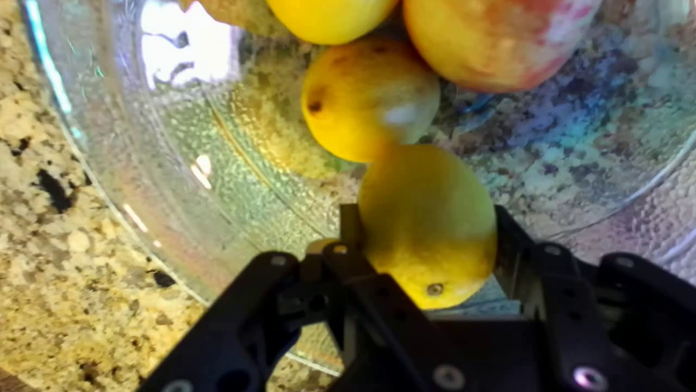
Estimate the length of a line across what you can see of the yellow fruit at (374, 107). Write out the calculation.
Real size: about 4.5 cm
Endpoints: (347, 44), (390, 142)
Size in pixels = sqrt((390 - 347)^2 + (142 - 44)^2) = 107 px
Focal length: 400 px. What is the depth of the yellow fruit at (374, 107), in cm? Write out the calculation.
Depth = focal length * real size / size in pixels = 400 * 4.5 / 107 = 16.8 cm
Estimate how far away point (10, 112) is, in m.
0.26
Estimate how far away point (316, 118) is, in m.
0.17
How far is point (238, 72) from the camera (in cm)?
22.8
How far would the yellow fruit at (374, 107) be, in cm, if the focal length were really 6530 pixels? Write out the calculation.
Depth = focal length * real size / size in pixels = 6530 * 4.5 / 107 = 274.6 cm
